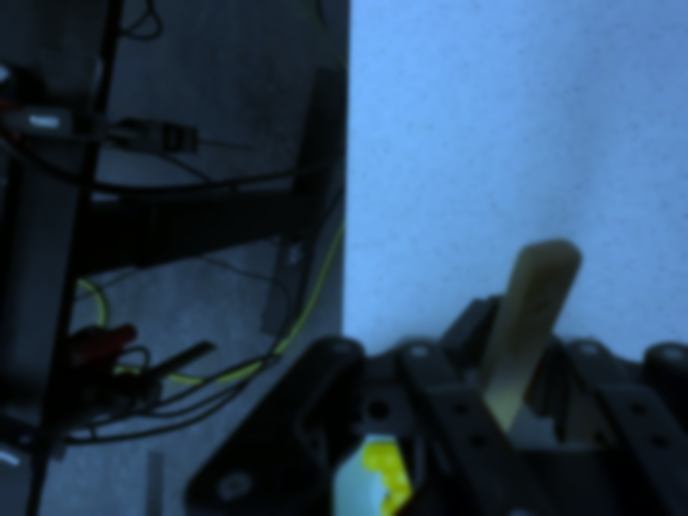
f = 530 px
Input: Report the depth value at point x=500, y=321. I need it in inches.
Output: approx. 4.8 in
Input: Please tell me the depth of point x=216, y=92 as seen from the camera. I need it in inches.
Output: approx. 48.1 in
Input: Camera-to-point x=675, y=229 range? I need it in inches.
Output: approx. 11.2 in
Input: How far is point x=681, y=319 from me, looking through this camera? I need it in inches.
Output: approx. 11.3 in
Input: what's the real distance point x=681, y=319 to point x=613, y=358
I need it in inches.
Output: approx. 8.5 in
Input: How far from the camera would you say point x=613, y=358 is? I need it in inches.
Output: approx. 4.6 in
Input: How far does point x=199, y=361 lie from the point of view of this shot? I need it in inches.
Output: approx. 50.3 in
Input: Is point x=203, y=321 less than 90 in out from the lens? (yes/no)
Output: yes
